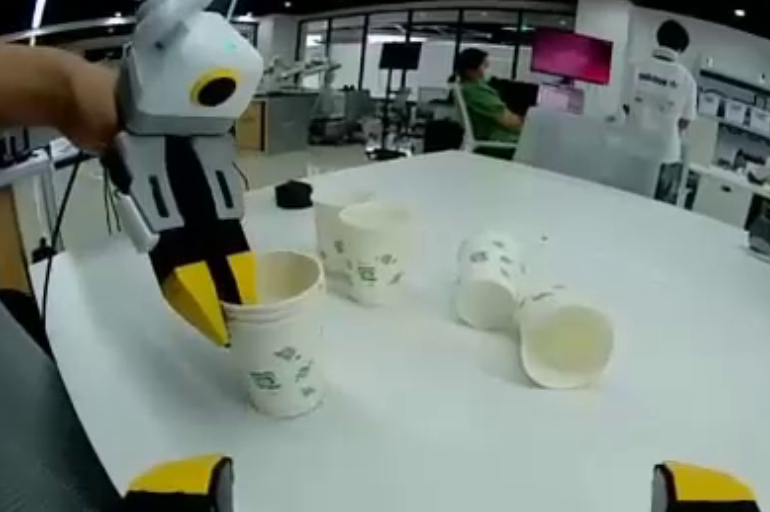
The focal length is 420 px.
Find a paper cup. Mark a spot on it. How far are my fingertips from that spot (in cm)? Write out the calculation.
Where the fingertips would meet: pixel (472, 428), depth ≈ 12.8 cm
Paper cup: pixel (379, 230), depth ≈ 37.2 cm
Forward = object depth - fingertip depth = 37.2 - 12.8 = 24.4 cm
Right of the fingertips ≈ -6.4 cm
Down from the fingertips ≈ -8.0 cm
Total distance = sqrt(forward^2 + right^2 + down^2) = sqrt(24.4^2 + (-6.4)^2 + (-8.0)^2) = 26.5 cm
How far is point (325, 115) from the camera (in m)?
4.586
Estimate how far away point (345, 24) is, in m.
4.756
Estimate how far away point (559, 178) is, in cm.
102.7
